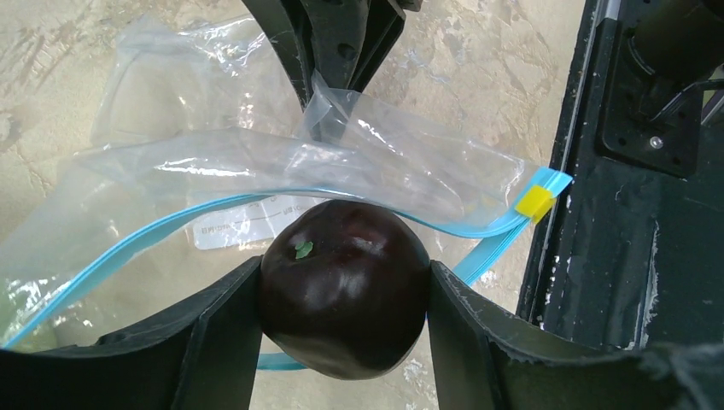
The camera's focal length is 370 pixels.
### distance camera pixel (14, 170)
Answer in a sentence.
It's about 235 mm away.

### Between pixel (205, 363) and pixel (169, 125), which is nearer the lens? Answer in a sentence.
Pixel (205, 363) is closer to the camera.

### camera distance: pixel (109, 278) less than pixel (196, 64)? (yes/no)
Yes

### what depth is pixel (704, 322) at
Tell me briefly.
Maybe 234 mm.

